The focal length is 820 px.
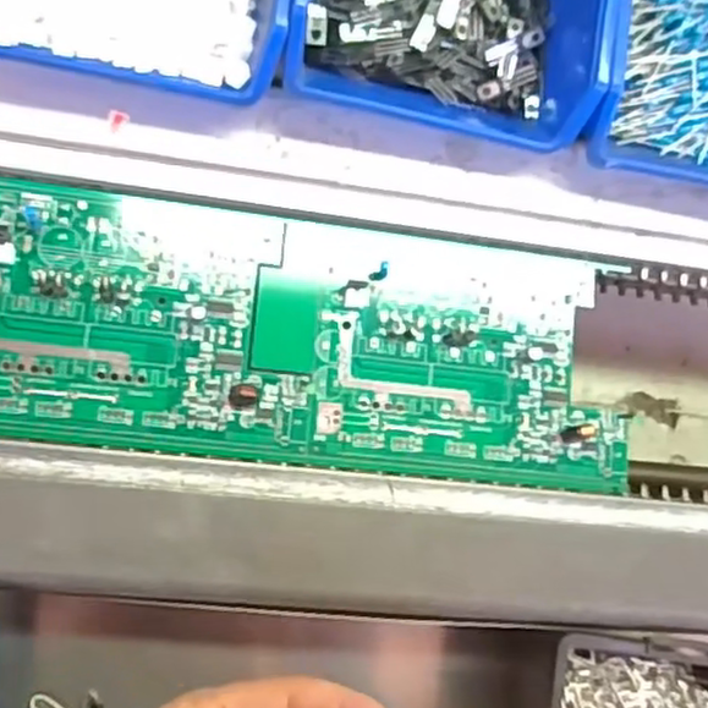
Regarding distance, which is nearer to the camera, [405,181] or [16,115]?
[16,115]

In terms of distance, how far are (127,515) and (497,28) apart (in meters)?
0.234

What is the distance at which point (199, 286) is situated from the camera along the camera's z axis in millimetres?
316

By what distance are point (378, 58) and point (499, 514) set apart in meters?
0.181

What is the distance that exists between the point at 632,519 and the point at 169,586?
182 mm

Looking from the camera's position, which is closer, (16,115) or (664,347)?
(16,115)

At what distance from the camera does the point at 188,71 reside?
0.292 meters

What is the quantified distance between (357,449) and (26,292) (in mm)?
138

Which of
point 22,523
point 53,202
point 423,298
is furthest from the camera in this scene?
point 423,298

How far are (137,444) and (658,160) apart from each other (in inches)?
9.39

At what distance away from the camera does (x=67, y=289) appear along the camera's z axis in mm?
303

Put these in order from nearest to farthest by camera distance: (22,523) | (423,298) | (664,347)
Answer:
(22,523) → (423,298) → (664,347)

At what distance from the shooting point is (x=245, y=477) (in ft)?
0.999

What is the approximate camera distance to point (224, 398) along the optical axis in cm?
31.2

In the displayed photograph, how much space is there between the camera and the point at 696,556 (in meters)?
0.337

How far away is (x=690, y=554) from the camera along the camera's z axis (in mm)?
337

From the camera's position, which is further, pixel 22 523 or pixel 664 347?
pixel 664 347

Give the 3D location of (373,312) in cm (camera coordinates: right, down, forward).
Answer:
(0.7, -1.7, 33.0)

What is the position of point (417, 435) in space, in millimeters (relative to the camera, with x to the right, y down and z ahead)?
(25, 32, 328)

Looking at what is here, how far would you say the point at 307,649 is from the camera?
482 millimetres

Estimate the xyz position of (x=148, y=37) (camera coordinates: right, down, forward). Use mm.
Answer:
(-74, -114, 288)

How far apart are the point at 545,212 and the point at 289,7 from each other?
0.137 metres

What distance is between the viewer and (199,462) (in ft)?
0.996
